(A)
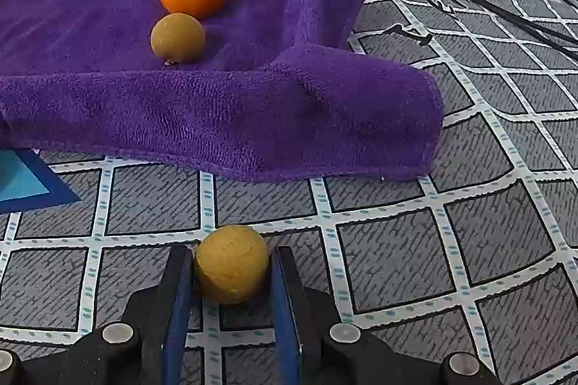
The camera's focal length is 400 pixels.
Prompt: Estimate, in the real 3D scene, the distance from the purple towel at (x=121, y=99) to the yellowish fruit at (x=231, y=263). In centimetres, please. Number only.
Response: 8.0

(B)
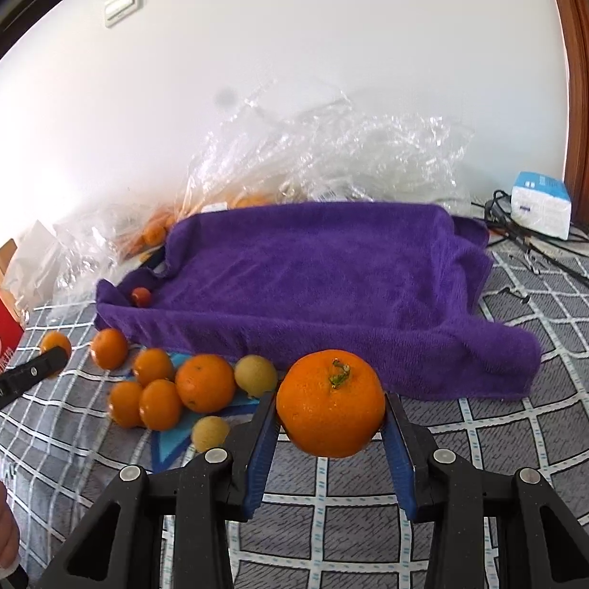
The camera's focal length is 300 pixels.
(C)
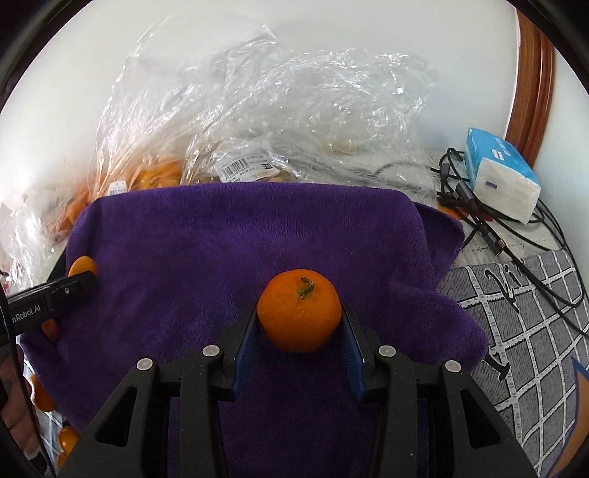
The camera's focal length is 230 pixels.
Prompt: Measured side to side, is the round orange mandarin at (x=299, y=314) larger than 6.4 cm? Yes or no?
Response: No

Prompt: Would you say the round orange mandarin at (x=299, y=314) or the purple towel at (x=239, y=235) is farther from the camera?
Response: purple towel

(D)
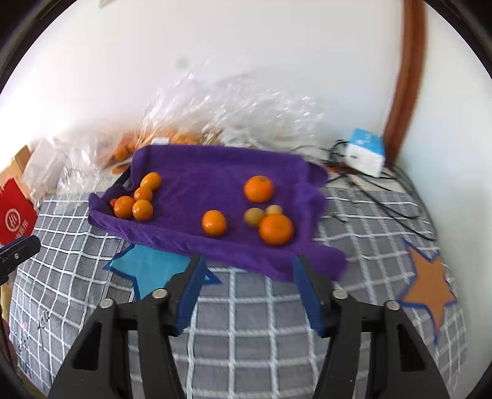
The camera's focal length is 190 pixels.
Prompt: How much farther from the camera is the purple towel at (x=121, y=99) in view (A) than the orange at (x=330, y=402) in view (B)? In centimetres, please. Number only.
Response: 5.4

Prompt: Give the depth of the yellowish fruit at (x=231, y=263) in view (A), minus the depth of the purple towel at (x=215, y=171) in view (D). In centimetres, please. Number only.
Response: -23.7

